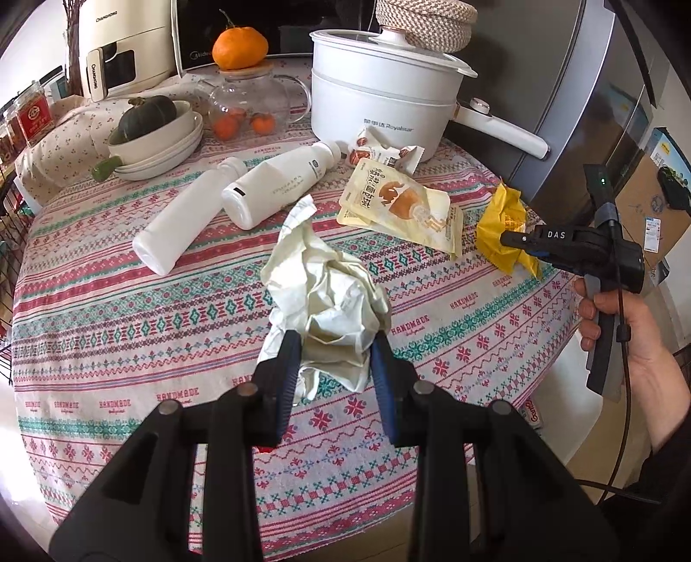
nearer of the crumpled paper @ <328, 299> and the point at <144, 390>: the crumpled paper @ <328, 299>
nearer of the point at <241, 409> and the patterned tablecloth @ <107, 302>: the point at <241, 409>
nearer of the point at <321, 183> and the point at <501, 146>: the point at <321, 183>
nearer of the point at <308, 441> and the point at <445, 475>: the point at <445, 475>
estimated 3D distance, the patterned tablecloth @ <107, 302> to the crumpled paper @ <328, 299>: 25 centimeters
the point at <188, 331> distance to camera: 20 centimeters
